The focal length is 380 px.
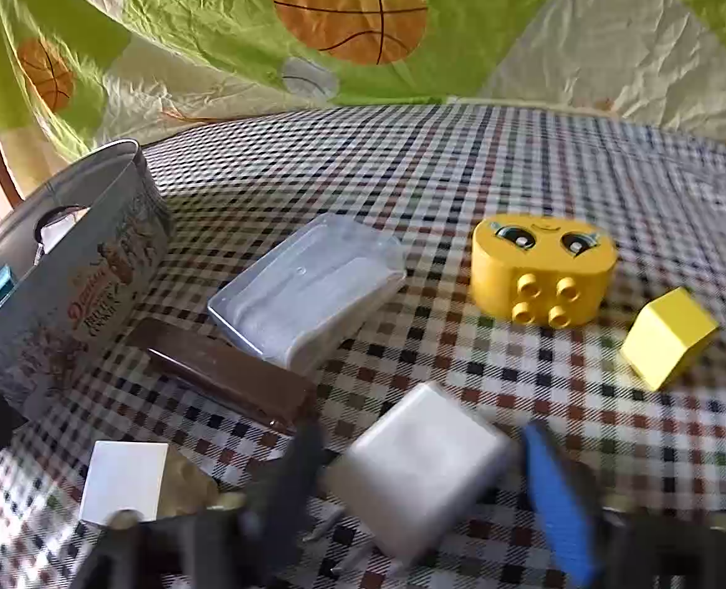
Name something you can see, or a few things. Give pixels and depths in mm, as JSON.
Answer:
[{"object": "checked cloth", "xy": [541, 160], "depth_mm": 261}]

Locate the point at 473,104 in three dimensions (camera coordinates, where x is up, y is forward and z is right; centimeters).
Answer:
(20.7, 36.4, 11.0)

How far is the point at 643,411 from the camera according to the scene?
0.368 ft

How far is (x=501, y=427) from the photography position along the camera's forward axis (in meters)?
0.122

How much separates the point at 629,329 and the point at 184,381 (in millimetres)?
197

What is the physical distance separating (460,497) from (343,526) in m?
0.042

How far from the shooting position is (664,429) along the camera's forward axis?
0.104m

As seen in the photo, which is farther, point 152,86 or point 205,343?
point 152,86

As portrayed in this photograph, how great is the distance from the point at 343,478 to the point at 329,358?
0.200 feet

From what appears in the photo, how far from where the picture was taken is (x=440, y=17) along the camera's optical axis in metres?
0.295

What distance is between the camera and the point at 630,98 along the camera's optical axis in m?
0.288

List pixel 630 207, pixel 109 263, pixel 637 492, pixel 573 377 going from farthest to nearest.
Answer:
pixel 630 207 > pixel 109 263 > pixel 573 377 > pixel 637 492

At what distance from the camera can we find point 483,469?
0.310ft

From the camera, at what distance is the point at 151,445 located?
0.104m

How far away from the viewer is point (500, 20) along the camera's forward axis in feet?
0.921

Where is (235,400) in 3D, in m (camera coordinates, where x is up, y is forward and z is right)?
(-0.037, 0.129, -0.046)

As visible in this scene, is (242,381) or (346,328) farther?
(346,328)

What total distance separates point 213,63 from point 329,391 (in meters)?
0.440
